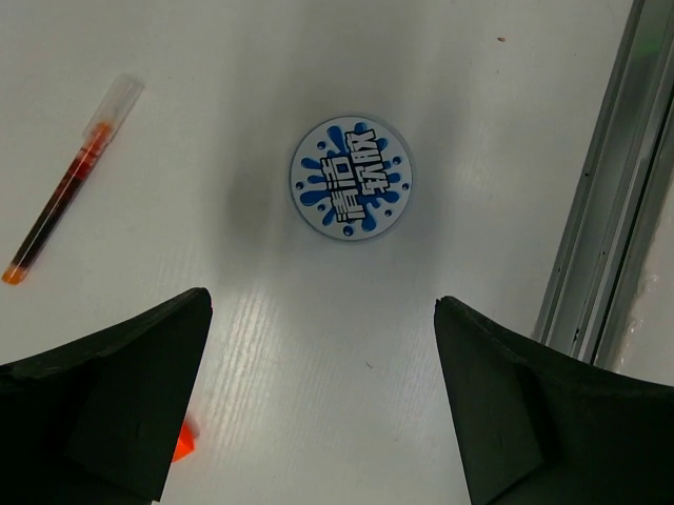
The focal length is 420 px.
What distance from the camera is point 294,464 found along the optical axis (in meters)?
0.28

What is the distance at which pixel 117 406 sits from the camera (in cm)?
9.0

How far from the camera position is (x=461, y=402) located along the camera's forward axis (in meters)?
0.12

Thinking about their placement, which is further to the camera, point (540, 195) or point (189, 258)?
point (540, 195)

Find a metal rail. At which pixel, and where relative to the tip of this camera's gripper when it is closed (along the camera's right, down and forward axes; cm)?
(606, 210), offset (19.6, -4.9, 13.9)

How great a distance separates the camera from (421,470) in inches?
11.52

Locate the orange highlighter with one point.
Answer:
(181,442)

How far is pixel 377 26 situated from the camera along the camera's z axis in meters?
0.26

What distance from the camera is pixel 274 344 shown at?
271 mm

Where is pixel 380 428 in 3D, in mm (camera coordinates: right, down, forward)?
(30, 120, 286)

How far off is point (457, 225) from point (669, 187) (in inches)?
6.04

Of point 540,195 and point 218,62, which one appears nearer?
point 218,62

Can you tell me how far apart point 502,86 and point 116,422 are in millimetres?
283

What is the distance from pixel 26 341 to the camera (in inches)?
10.00

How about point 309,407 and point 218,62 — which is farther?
point 309,407

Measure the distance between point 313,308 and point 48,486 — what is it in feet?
0.67

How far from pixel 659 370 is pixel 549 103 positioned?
21.0 centimetres

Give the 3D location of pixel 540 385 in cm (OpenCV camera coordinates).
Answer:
(3.6, 2.3, 7.3)

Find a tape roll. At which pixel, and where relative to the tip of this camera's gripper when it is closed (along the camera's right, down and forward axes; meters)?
(351, 178), offset (0.013, -0.055, 0.052)

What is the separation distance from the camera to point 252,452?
0.909 ft
